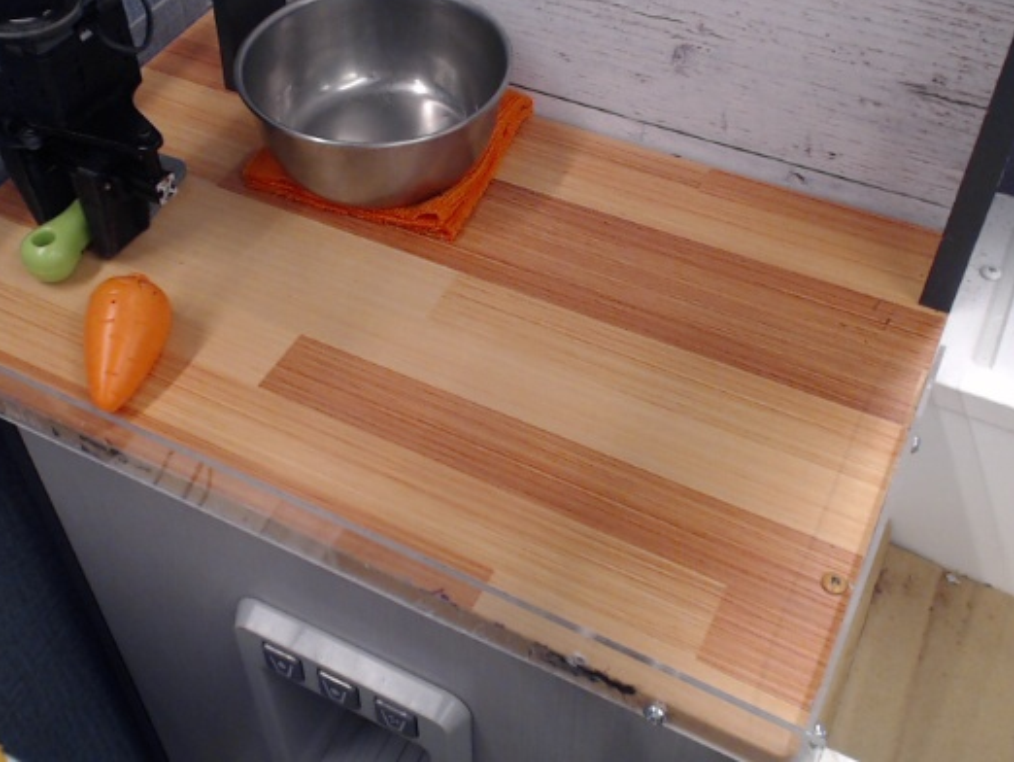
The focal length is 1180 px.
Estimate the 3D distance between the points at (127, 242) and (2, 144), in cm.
6.3
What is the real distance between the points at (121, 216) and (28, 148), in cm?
4.7
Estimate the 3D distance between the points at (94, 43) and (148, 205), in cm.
7.4
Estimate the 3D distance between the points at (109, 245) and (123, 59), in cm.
7.7
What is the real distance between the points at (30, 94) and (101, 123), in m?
0.029
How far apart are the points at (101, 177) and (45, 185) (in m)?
0.054
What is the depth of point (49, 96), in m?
0.450
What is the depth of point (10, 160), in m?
0.490
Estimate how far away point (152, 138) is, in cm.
45.3
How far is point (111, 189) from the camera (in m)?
0.470
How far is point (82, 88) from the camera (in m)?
0.461
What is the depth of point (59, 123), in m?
0.459
